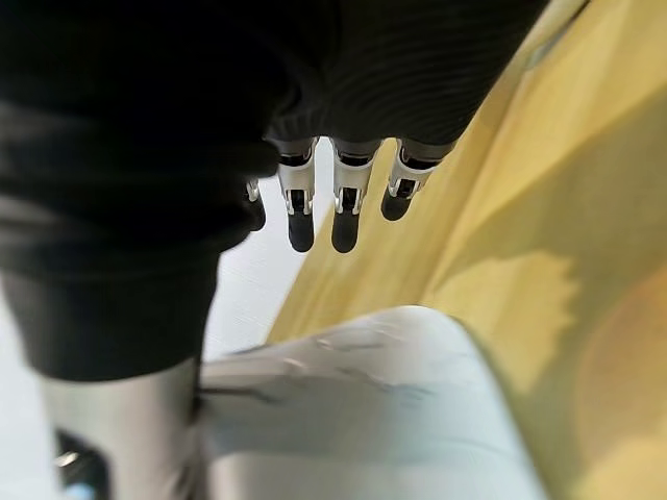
**Question:** What depth does the camera see pixel (611, 92) at (metres)?
**Answer:** about 0.072 metres

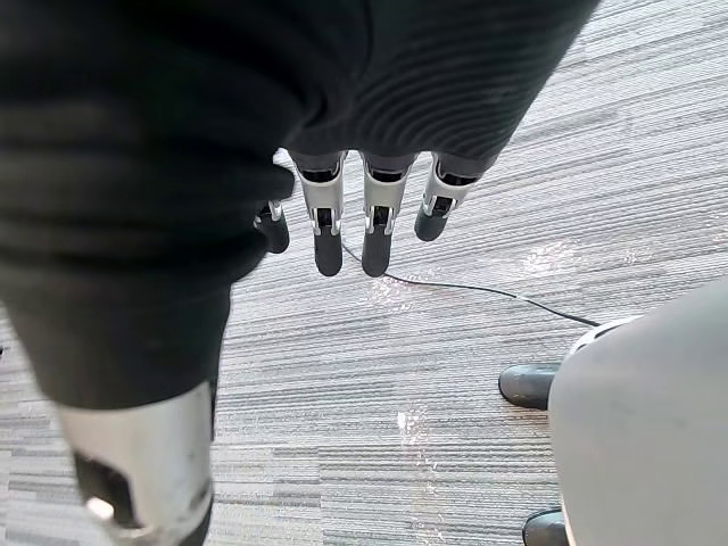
**Question:** What depth does the camera see pixel (627, 51) at (metres)?
**Answer:** about 0.554 metres

